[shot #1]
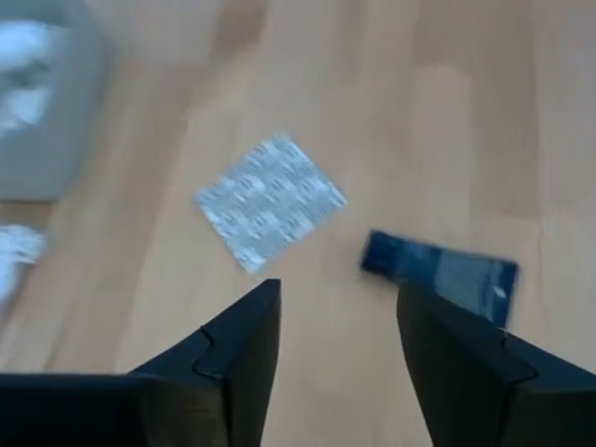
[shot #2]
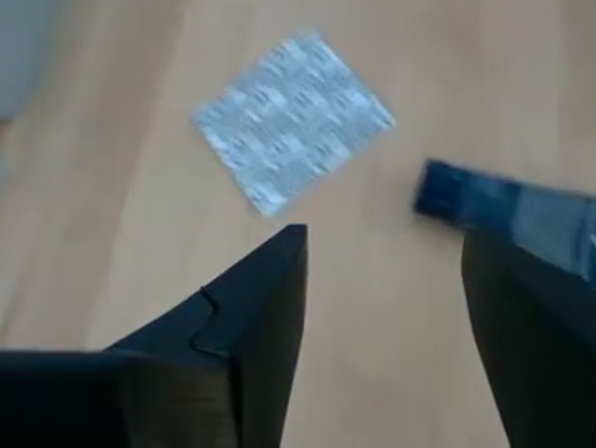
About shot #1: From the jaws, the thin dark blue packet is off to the right as seen in the photo.
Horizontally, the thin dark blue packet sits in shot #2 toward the right.
